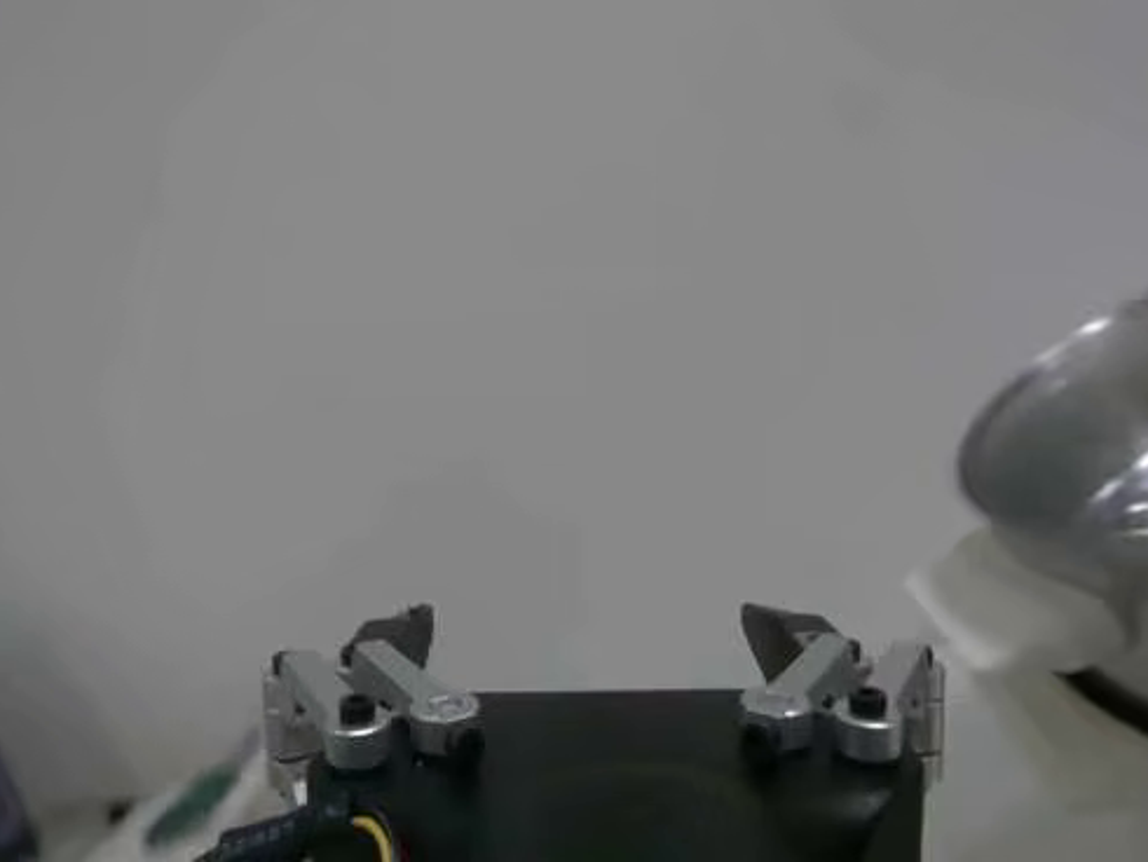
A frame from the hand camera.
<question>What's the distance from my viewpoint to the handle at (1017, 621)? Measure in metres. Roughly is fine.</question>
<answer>0.25 metres, roughly.</answer>
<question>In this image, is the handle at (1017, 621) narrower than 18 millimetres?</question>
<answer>No</answer>
